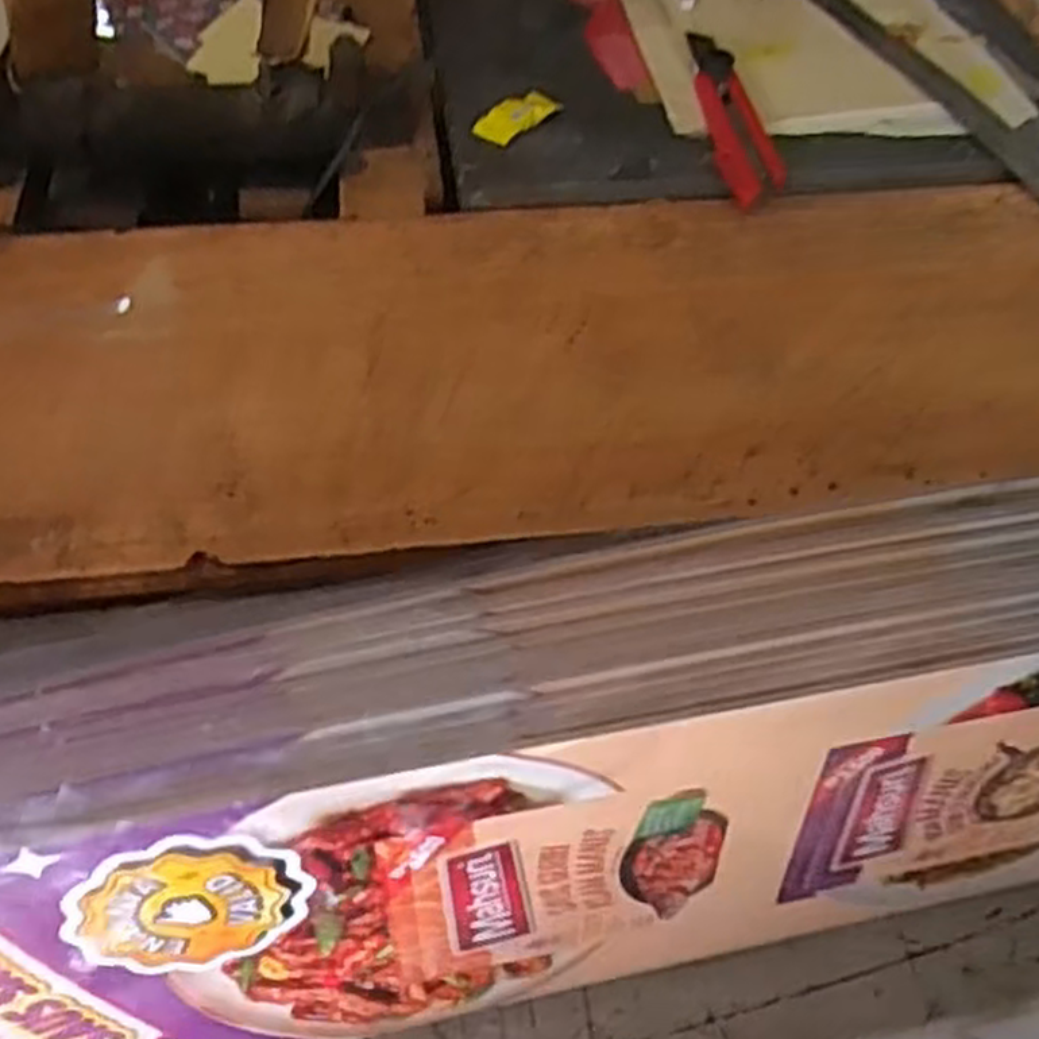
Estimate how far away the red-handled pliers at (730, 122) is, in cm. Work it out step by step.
Edge pixels: (687, 33), (764, 194)
True span parallel to the image plane ≈ 10.4 cm
Span in the image = sqrt((764 - 687)^2 + (194 - 33)^2) = 178 px
Focal length ≈ 1000 px
Depth = focal length * true span / span in the image = 1000 * 10.4 / 178 = 58.4 cm
